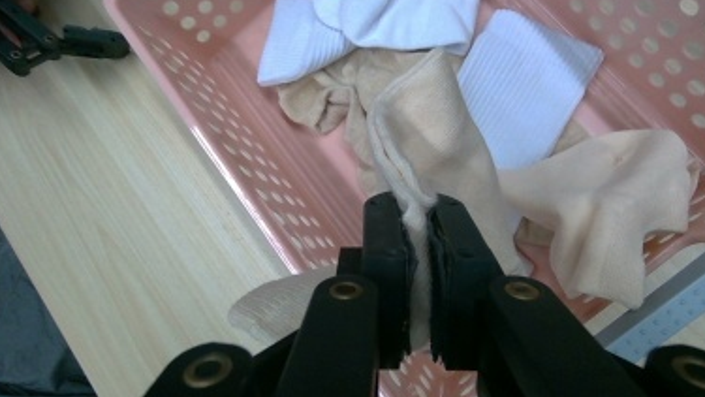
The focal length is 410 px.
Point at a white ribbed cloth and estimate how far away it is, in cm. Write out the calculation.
Pixel: (529, 66)
Opposite edges: (465, 64), (568, 119)
Apparent size = sqrt((568 - 465)**2 + (119 - 64)**2) = 117 px
Physical size ~ 6.6 cm
Distance = focal length * physical size / apparent size = 410 * 6.6 / 117 = 23.1 cm
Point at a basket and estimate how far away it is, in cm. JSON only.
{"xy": [681, 31], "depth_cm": 18.4}
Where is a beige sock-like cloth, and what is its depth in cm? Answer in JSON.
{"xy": [606, 192], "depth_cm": 17.3}
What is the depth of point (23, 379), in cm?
32.7
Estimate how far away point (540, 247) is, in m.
0.233
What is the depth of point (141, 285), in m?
0.286
